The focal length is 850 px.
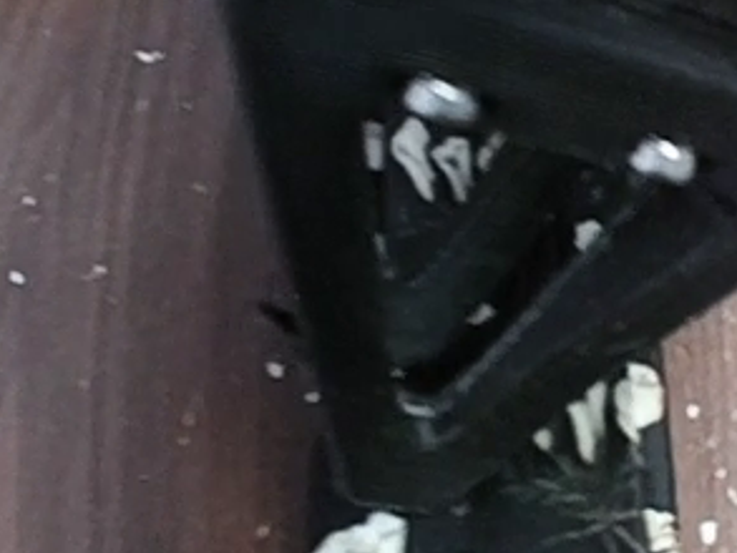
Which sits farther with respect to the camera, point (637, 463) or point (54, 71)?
point (54, 71)

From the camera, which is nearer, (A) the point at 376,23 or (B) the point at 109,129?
(A) the point at 376,23

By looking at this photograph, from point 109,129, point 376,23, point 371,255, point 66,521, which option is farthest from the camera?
point 109,129

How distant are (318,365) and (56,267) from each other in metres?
0.12

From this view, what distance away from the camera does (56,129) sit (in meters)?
0.22

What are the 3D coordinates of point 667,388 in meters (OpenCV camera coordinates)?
(0.054, 0.020, 0.146)

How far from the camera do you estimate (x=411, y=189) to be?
0.520 feet

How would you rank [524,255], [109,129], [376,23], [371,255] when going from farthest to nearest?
1. [109,129]
2. [524,255]
3. [371,255]
4. [376,23]

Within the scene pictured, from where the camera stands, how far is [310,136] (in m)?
0.07

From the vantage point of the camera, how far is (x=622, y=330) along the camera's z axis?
90 millimetres

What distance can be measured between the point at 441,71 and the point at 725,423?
0.339 ft

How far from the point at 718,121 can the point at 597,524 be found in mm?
58

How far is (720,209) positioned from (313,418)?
0.10 metres

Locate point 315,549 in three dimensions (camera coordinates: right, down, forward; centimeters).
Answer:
(-0.8, 3.8, 11.5)

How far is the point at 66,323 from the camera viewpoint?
191 mm

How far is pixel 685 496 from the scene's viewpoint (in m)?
0.14

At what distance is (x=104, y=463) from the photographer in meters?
0.17

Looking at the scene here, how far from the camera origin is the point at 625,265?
88 mm

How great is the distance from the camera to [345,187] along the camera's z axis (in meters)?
0.08

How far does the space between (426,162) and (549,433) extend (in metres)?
0.07

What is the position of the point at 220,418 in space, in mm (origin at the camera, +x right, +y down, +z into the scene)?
(-31, 29, 170)

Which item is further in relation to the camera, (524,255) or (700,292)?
(524,255)

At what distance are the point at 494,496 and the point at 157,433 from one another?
88mm
